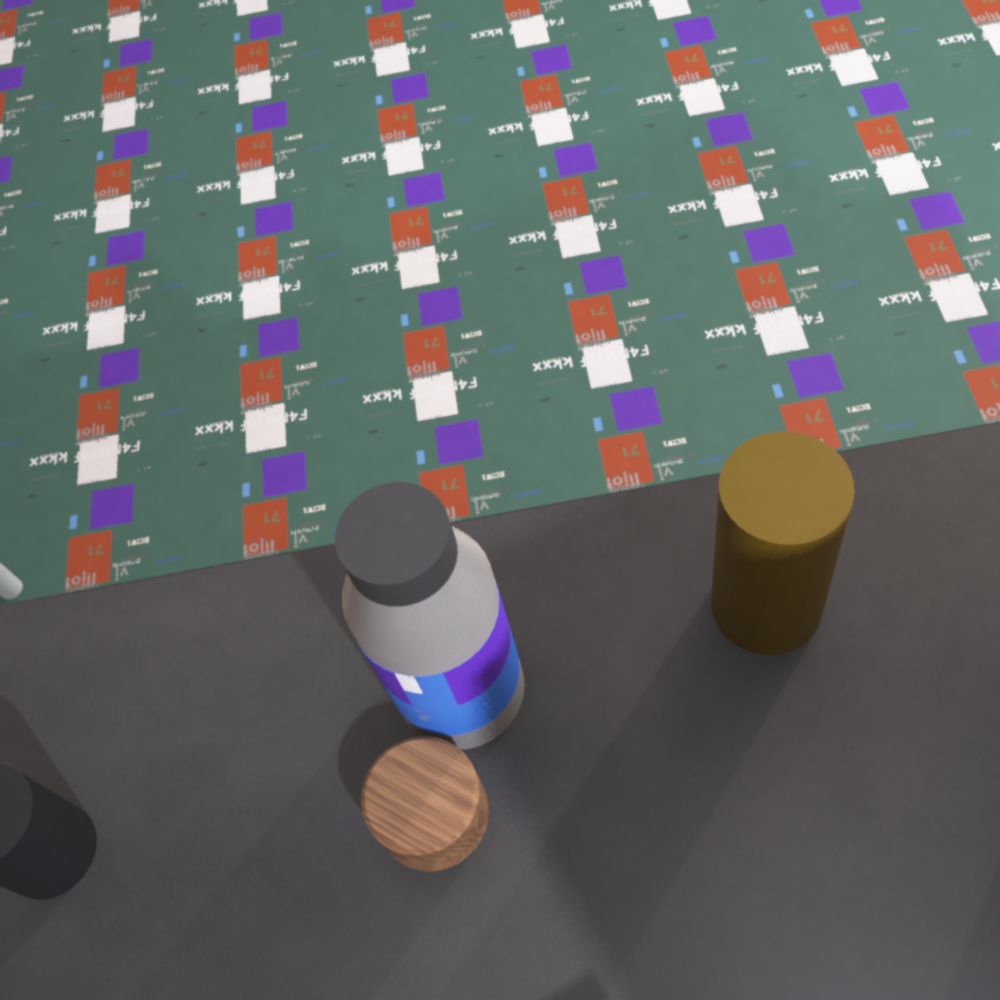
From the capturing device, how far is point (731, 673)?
0.375m

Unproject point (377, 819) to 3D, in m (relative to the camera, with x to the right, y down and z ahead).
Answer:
(-0.037, 0.096, 0.341)

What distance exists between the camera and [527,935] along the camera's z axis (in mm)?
342

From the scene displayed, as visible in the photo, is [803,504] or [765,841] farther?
[765,841]

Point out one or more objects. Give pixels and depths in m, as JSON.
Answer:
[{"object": "bottle", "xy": [428, 615], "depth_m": 0.299}]

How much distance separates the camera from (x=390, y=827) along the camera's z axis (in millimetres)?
339

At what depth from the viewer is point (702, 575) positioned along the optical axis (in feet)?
1.293

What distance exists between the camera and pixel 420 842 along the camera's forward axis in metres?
0.336

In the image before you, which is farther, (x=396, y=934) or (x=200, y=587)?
(x=200, y=587)

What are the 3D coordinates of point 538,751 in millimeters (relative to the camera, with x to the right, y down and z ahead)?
(13, 82, 370)

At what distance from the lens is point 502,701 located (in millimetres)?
358

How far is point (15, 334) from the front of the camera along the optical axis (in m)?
1.605

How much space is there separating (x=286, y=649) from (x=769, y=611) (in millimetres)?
168

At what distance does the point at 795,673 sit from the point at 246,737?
185 millimetres

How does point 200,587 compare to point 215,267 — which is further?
point 215,267

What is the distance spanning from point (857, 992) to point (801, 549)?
128 millimetres

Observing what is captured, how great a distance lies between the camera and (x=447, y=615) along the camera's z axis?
0.992 feet

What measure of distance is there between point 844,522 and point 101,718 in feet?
0.848
